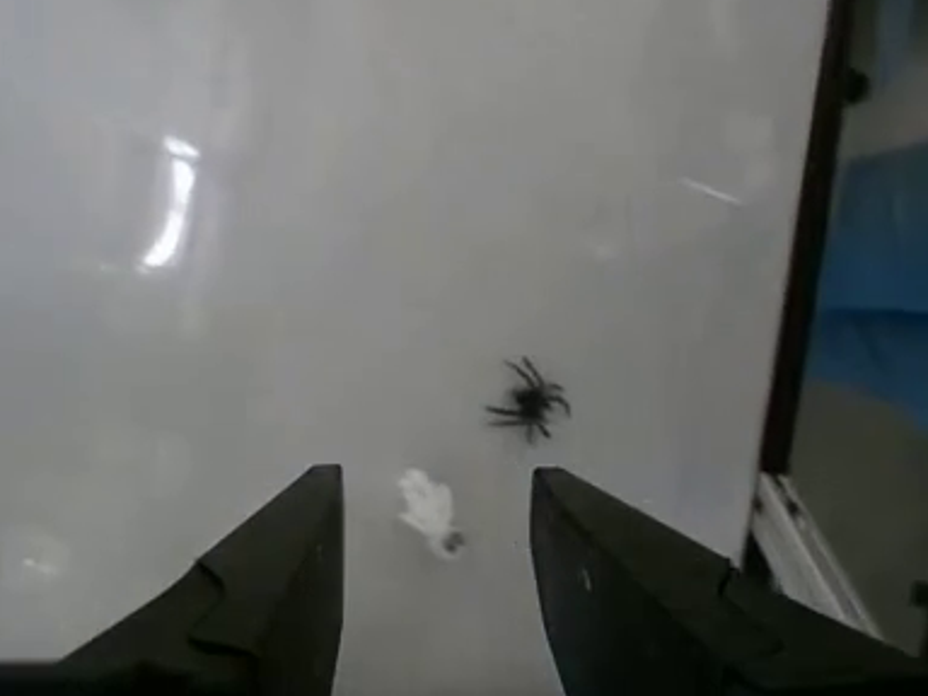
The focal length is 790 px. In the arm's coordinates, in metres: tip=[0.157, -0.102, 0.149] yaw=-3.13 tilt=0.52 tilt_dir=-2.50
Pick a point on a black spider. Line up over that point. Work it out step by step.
Black spider: at (528, 397)
Going straight down, the gripper lands at: (200, 405)
Gap right in the picture ≈ 0.125 m
Gap up in the picture ≈ -0.002 m
Picture right, in the arm's axes = (cos(yaw), sin(yaw)) = (cos(-3.13), sin(-3.13)) = (-1.000, -0.012)
Picture up, in the arm's axes = (-sin(yaw), cos(yaw)) = (0.012, -1.000)
Move = gap right × picture right + gap up × picture up = 0.125 × (-1.000, -0.012) + (-0.002) × (0.012, -1.000) = (-0.125, 0.001) m
New position = tip + move = (0.157, -0.102) + (-0.125, 0.001) = (0.032, -0.101) m
Length of the move = √((-0.125)² + 0.001²) = 0.125 m
Lined up before the move (within 0.02 m)? 0.125 ≥ 0.02, so no
